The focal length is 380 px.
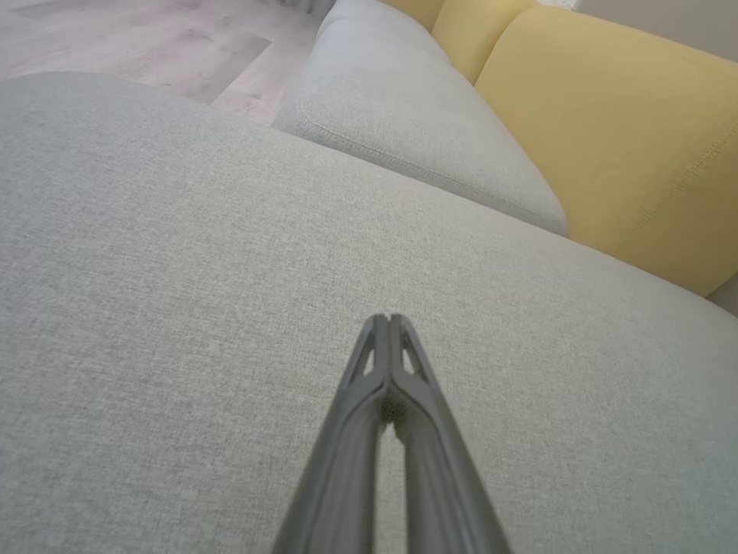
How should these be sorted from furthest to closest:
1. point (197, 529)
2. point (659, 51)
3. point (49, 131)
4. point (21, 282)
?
point (659, 51) → point (49, 131) → point (21, 282) → point (197, 529)

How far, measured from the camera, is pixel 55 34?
4.043ft

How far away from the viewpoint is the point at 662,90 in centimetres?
65.0

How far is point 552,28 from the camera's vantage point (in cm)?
109.6

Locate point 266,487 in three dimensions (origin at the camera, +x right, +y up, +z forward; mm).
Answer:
(-43, -88, 154)

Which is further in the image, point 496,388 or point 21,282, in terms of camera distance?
point 496,388

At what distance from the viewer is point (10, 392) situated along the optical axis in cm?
14.6

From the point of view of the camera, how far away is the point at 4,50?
1049mm

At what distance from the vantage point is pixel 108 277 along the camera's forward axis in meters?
0.20

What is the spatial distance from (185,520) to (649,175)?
0.78 m

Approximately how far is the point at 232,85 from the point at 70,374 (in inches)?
61.05

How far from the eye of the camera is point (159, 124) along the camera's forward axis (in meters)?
0.33

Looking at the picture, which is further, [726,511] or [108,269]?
[726,511]

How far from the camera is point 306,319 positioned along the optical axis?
0.720 feet

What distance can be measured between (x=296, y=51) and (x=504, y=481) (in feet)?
8.16

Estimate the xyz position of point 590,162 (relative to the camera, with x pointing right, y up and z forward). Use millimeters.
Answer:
(457, 237, 760)

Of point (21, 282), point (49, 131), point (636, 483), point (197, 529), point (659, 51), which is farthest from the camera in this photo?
point (659, 51)

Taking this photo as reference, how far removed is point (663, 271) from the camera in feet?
2.21

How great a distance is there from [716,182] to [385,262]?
627 mm

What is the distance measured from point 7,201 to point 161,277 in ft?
0.33

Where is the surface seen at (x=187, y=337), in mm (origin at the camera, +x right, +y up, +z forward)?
(-89, -30, 188)

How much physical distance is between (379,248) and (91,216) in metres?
0.18

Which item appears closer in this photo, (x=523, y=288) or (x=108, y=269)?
(x=108, y=269)
